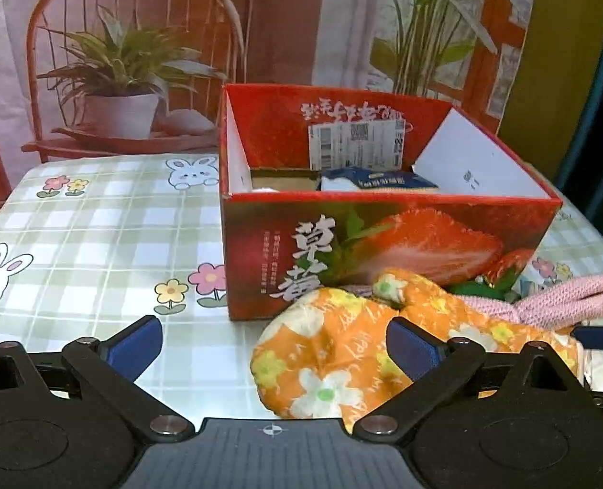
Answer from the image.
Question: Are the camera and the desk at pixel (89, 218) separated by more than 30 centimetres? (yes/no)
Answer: Yes

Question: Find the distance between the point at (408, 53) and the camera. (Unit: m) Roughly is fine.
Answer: 0.51 metres

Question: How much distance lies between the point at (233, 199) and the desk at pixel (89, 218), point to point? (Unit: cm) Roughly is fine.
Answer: 26 centimetres

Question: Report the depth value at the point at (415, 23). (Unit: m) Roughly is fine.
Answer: 0.48 metres

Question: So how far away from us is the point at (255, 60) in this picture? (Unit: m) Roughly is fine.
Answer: 0.51 metres

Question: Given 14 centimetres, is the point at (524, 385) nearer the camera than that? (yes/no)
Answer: Yes

